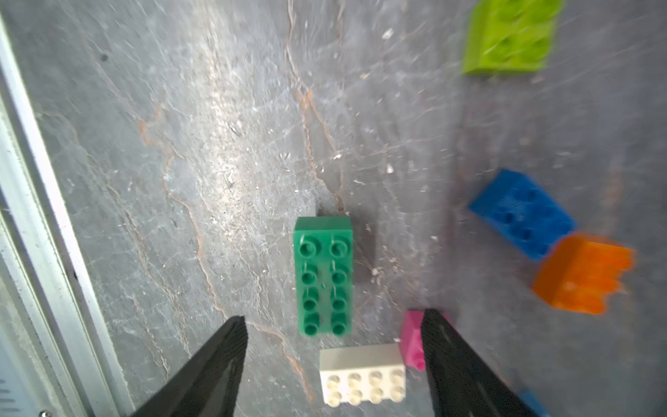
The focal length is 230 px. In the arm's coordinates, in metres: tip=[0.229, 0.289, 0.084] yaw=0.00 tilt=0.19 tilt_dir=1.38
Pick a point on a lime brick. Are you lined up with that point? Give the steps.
Lime brick: at (323, 235)
Spot straight below the gripper: (327, 281)
Error right in the picture ≈ -0.002 m
Error up in the picture ≈ 0.025 m
Picture right, in the arm's axes = (cos(yaw), sin(yaw)) = (cos(0.00), sin(0.00)) = (1.000, 0.000)
Picture up, in the arm's axes = (-sin(yaw), cos(yaw)) = (0.000, 1.000)
Move = error right · picture right + error up · picture up = -0.002 · (1.000, 0.000) + 0.025 · (0.000, 1.000) = (-0.002, 0.025) m
New position = tip + move = (0.229, 0.289) + (-0.002, 0.025) = (0.227, 0.314) m
Length of the move = √((-0.002)² + 0.025²) = 0.025 m
Lined up (within 0.02 m)? 0.025 ≥ 0.02, so no
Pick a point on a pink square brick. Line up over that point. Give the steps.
Pink square brick: at (411, 333)
Spot straight below the gripper: (327, 281)
Error right in the picture ≈ 0.062 m
Error up in the picture ≈ -0.058 m
Picture right, in the arm's axes = (cos(yaw), sin(yaw)) = (cos(0.00), sin(0.00)) = (1.000, 0.000)
Picture up, in the arm's axes = (-sin(yaw), cos(yaw)) = (0.000, 1.000)
Move = error right · picture right + error up · picture up = 0.062 · (1.000, 0.000) + (-0.058) · (0.000, 1.000) = (0.062, -0.058) m
New position = tip + move = (0.229, 0.289) + (0.062, -0.058) = (0.291, 0.231) m
Length of the move = √(0.062² + (-0.058)²) = 0.085 m
Already lined up (within 0.02 m)? 0.085 ≥ 0.02, so no
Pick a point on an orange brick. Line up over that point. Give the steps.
Orange brick: at (580, 272)
Spot straight below the gripper: (327, 281)
Error right in the picture ≈ 0.167 m
Error up in the picture ≈ -0.009 m (measured parallel to the ground, though from here the point appears above the landing spot)
Picture right, in the arm's axes = (cos(yaw), sin(yaw)) = (cos(0.00), sin(0.00)) = (1.000, 0.000)
Picture up, in the arm's axes = (-sin(yaw), cos(yaw)) = (0.000, 1.000)
Move = error right · picture right + error up · picture up = 0.167 · (1.000, 0.000) + (-0.009) · (0.000, 1.000) = (0.167, -0.009) m
New position = tip + move = (0.229, 0.289) + (0.167, -0.009) = (0.396, 0.280) m
Length of the move = √(0.167² + (-0.009)²) = 0.167 m
Already lined up (within 0.02 m)? 0.167 ≥ 0.02, so no
